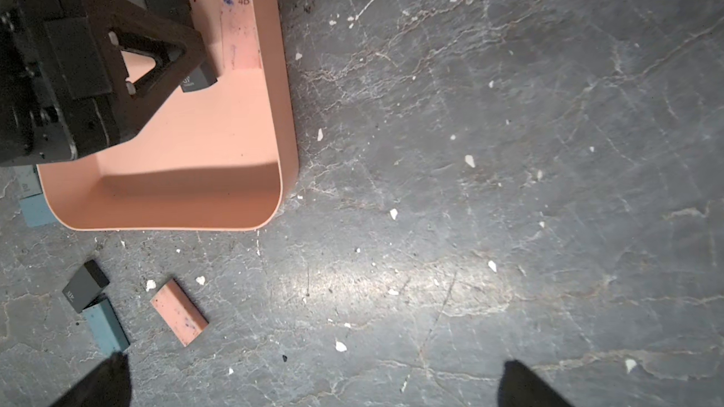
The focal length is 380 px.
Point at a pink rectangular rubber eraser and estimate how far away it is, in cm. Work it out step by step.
Position in the image: (172, 303)
Edge pixels: (160, 289), (197, 336)
Size in pixels = sqrt((197 - 160)^2 + (336 - 289)^2) = 60 px
True size ≈ 4.4 cm
Distance = focal length * true size / size in pixels = 380 * 4.4 / 60 = 27.9 cm
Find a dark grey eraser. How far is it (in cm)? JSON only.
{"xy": [87, 282], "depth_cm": 31.7}
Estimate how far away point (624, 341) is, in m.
0.198
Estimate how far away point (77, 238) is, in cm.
32.5
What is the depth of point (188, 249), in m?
0.285
